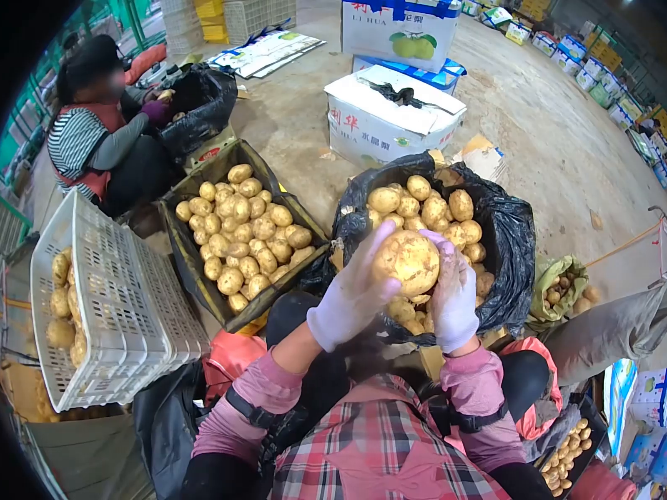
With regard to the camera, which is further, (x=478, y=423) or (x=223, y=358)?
(x=223, y=358)

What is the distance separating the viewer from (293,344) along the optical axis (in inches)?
11.92

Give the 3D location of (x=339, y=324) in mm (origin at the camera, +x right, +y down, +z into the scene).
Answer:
(6, 85, 285)

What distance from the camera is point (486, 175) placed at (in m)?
0.603

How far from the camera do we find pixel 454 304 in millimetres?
265

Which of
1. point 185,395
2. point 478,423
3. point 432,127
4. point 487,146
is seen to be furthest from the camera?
point 432,127

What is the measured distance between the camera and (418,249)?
0.272m

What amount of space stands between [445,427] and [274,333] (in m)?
0.306

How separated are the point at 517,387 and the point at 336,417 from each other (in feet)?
1.092

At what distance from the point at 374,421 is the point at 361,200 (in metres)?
0.485

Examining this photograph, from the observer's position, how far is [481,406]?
0.247 m

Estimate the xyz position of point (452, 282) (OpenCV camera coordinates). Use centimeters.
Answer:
(13.5, 3.6, 27.0)

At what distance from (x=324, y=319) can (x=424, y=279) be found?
12.6cm

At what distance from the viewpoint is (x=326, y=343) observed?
0.291m

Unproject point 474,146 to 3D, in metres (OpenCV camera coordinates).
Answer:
(0.403, -0.318, 0.629)

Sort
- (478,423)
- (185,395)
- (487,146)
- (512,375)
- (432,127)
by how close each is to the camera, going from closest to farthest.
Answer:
1. (478,423)
2. (512,375)
3. (185,395)
4. (487,146)
5. (432,127)

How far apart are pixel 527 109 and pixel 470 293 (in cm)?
217.0

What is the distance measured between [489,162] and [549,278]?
17.45 inches

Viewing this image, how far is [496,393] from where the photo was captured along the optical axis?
254 mm

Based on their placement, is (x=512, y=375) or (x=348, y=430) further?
(x=512, y=375)

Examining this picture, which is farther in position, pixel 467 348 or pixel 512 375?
pixel 512 375

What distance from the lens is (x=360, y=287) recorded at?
28.7 cm

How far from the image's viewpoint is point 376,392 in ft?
1.287
